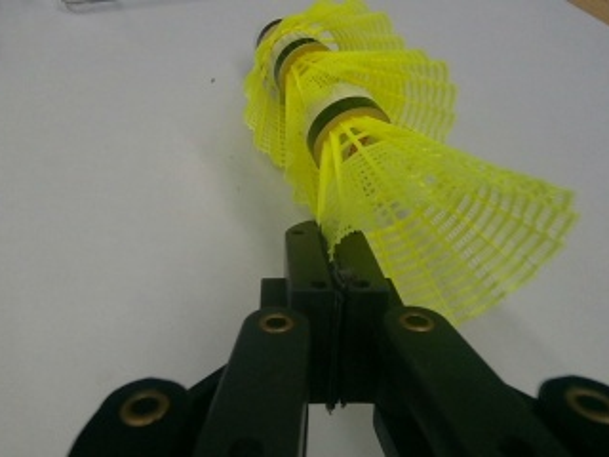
### From where the camera stands, is the point at (x=288, y=370) or the point at (x=168, y=328) closer?
The closer one is the point at (x=288, y=370).

### How far back is the point at (x=569, y=69) relative to the point at (x=227, y=149), as seen by the camera, in millimetres?
Looks like 75 mm.

### From this vantage point, how far off is the point at (x=292, y=82), in millimetres?
The point at (x=292, y=82) sits about 147 mm away.

### depth from camera for the point at (x=202, y=208)
Use millimetres.
Roughly 155 mm.

### What is the depth value of the point at (x=608, y=366), in millimetres?
Somewhere near 142 mm.

